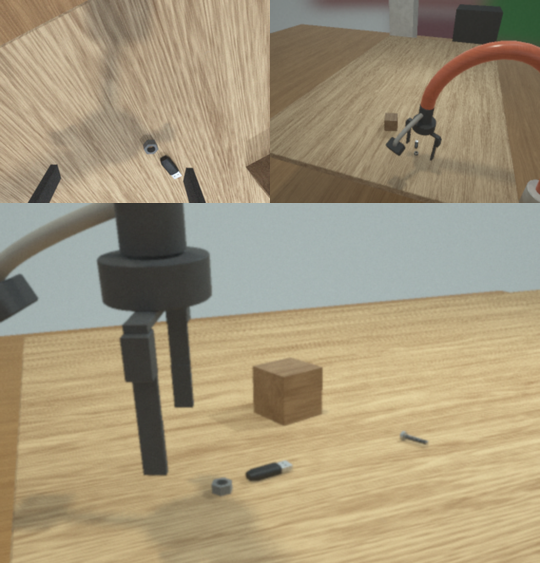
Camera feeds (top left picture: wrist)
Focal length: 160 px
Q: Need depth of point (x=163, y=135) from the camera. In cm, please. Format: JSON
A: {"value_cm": 20.0}
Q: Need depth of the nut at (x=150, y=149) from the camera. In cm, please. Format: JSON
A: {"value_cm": 20.4}
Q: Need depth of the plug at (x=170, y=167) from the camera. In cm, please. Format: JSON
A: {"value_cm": 21.4}
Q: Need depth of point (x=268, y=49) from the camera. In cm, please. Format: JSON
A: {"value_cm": 16.0}
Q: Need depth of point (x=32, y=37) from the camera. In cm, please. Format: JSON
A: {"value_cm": 14.0}
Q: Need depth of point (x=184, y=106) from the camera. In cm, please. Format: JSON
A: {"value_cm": 18.3}
